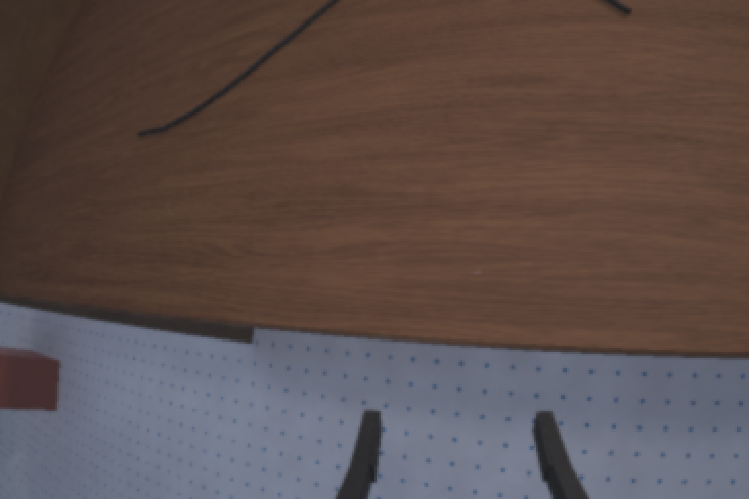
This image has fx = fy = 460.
In the end effector's own frame, reaching point (416, 262) takes a move of 0.018 metres to the left, 0.003 metres up and 0.107 metres forward.
To face point (389, 217) head-on, the arm should shift in its camera frame up.
To be level with point (295, 242), the gripper must still advance 0.136 metres.
Relative to the jaws, the side-to-side position of point (389, 217) is 0.033 metres to the left.
With respect to the gripper tips, the lateral displacement of point (295, 242) is 0.091 metres to the left.
